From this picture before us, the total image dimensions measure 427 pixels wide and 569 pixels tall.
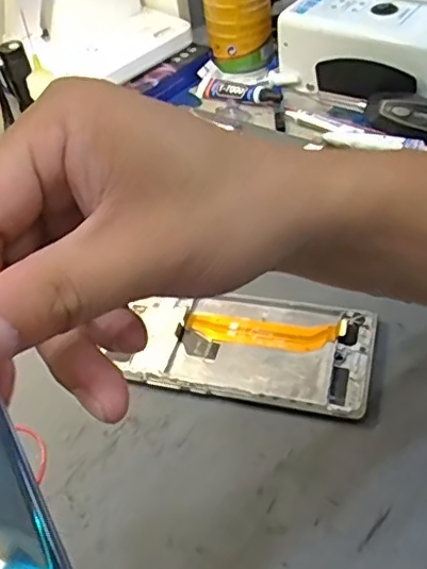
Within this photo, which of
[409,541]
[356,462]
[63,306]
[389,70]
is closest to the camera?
[63,306]

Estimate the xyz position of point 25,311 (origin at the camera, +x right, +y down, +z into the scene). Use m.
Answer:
(-0.043, 0.006, 0.139)

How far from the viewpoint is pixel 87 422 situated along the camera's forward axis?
0.336 m

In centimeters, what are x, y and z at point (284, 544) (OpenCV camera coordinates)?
(3.2, 11.5, 27.8)

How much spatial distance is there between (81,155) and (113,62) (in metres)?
0.507

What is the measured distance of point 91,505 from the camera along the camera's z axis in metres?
0.301

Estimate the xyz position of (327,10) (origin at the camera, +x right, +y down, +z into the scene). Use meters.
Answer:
(0.103, -0.249, 0.532)

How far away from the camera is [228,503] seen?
29.4 centimetres

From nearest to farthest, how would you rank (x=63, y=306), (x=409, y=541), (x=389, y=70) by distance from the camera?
(x=63, y=306) → (x=409, y=541) → (x=389, y=70)

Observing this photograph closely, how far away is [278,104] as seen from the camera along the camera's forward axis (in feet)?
1.788

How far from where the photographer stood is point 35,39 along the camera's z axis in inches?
22.79

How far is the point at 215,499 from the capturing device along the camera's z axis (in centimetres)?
29.6

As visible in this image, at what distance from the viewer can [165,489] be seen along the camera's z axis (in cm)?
30.1

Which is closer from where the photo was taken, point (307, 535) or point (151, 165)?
point (151, 165)

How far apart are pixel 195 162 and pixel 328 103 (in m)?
0.421

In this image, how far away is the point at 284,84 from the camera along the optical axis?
22.50 inches

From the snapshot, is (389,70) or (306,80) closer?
(389,70)

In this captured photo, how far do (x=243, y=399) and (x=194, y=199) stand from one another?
0.635 ft

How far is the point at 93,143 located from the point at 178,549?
20.2 centimetres

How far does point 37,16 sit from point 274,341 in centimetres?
40.2

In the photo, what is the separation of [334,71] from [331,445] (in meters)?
0.334

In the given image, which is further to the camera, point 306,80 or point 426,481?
point 306,80

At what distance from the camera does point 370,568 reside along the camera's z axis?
267mm
